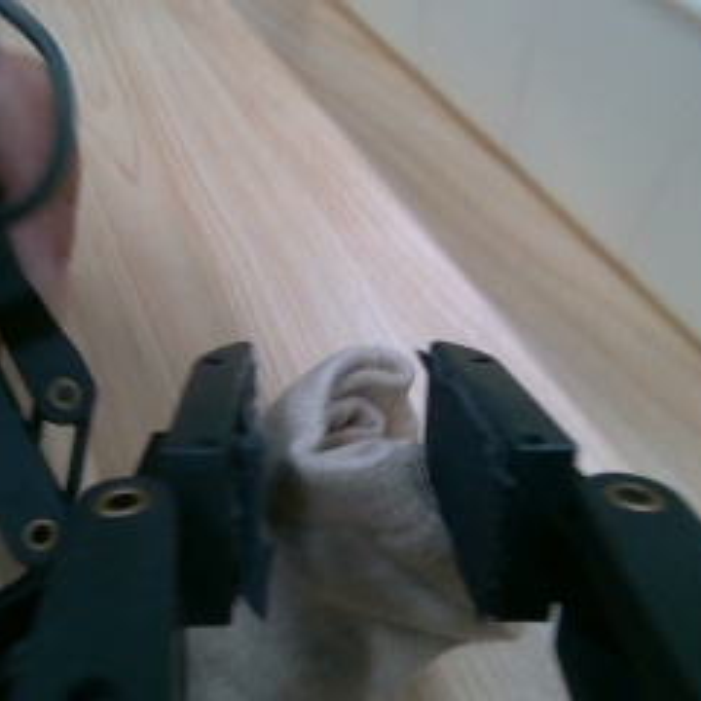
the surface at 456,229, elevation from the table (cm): 0.0
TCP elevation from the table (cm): 5.0
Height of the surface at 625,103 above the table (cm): 4.8
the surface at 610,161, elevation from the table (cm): 3.1
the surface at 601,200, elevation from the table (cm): 1.8
